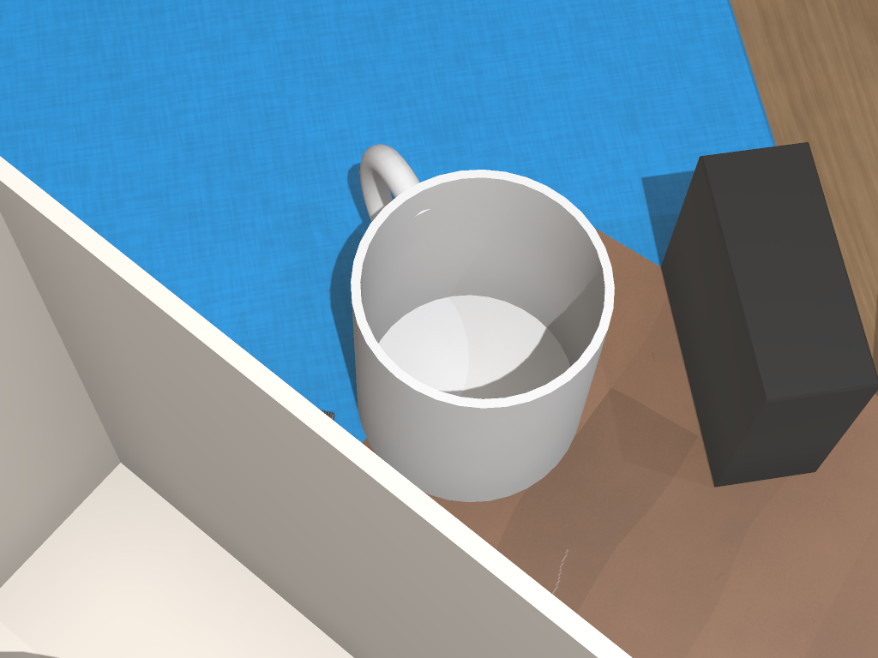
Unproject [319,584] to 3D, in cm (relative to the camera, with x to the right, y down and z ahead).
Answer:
(-3.6, 7.8, 48.5)

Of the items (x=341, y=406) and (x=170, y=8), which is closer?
(x=341, y=406)

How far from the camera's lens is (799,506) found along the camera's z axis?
574 millimetres

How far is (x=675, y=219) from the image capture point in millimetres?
621

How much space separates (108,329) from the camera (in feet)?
1.357

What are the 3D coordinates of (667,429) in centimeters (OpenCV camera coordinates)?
(8.4, 3.7, 58.5)

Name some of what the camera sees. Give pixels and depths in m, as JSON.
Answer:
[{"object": "box", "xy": [766, 315], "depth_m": 0.509}]

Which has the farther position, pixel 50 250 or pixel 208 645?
pixel 208 645

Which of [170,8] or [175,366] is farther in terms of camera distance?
[170,8]

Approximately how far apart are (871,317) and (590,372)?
3.852 feet

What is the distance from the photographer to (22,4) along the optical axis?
0.653 meters

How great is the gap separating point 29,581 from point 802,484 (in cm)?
27.7

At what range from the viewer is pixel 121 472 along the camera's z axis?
1.869 ft

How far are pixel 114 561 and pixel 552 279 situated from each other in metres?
0.183

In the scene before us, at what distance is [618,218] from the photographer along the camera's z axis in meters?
0.620

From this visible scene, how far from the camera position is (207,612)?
55.0 centimetres

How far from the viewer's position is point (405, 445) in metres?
0.539

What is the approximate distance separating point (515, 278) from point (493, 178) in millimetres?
69
